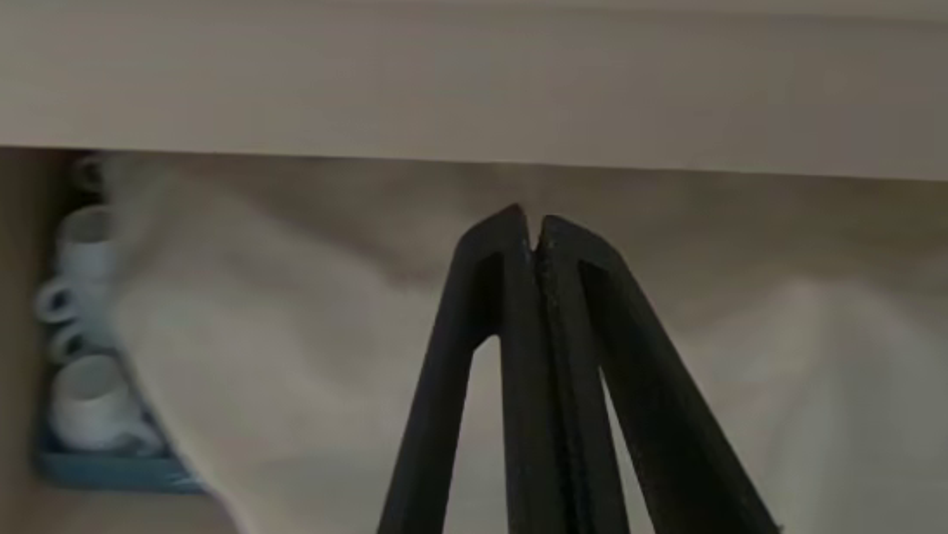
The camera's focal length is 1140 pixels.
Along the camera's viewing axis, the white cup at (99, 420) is 85.9 centimeters out.
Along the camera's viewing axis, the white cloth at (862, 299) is 75.5 centimeters out.
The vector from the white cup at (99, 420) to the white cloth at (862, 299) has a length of 55.7 centimeters.
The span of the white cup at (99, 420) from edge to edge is 7.1 centimeters.
